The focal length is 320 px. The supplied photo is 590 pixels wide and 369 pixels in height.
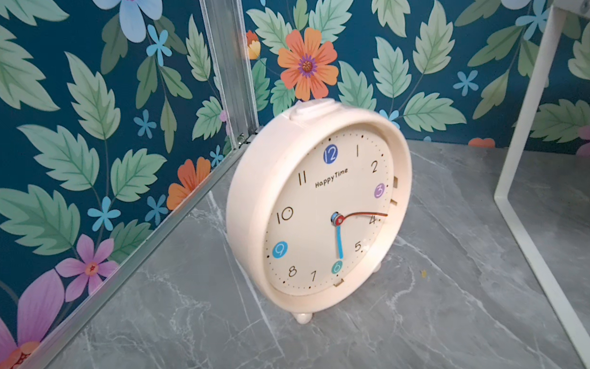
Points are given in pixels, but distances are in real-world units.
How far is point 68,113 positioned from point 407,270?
31.4 cm

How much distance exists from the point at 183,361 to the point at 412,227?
8.17 inches

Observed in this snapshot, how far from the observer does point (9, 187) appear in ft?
0.85

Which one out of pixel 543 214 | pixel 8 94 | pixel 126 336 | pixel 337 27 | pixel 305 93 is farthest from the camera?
pixel 305 93

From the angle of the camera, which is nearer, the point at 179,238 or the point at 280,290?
the point at 280,290

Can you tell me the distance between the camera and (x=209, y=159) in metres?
0.49

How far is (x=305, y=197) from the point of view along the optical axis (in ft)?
0.59

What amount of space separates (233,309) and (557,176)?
0.35 meters

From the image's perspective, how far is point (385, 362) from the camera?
0.19 meters

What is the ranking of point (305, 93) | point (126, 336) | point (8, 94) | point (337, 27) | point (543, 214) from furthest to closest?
point (305, 93), point (337, 27), point (543, 214), point (8, 94), point (126, 336)

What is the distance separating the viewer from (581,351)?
176mm

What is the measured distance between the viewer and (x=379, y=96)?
445mm

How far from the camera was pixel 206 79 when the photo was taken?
0.47 metres

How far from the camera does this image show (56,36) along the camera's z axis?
0.29m

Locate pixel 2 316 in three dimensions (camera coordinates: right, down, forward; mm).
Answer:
(-229, 98, 255)

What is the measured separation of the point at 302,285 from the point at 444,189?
0.20 meters

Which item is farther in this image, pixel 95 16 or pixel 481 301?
pixel 95 16

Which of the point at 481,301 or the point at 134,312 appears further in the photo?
the point at 134,312

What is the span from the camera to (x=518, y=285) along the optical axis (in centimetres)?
22.1

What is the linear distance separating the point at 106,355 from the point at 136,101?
0.814ft

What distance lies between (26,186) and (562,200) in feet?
1.55

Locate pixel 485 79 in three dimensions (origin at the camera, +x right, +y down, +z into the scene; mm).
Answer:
(231, -118, 388)

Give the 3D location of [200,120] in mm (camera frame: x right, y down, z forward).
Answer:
(-129, -80, 464)
